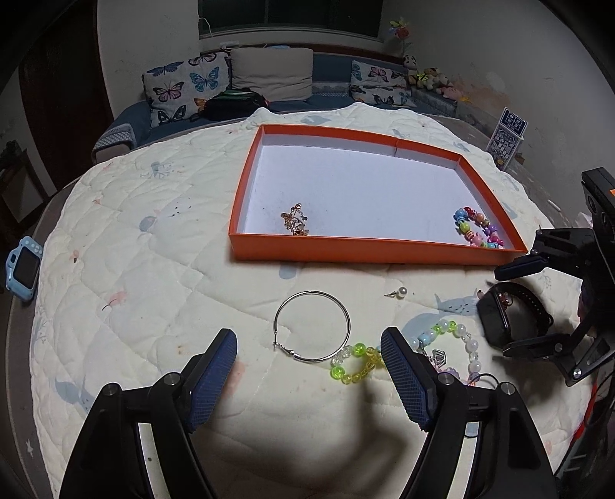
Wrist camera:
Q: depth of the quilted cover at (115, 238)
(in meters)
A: Roughly 0.182m.
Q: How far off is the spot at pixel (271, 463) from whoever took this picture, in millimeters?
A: Roughly 99mm.
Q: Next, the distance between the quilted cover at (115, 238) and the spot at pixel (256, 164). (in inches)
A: Roughly 6.9in.
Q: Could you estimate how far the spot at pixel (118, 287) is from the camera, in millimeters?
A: Roughly 153mm.
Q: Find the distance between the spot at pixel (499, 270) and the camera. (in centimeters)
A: Roughly 16.7cm.
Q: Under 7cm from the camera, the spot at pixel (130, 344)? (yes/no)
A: No.
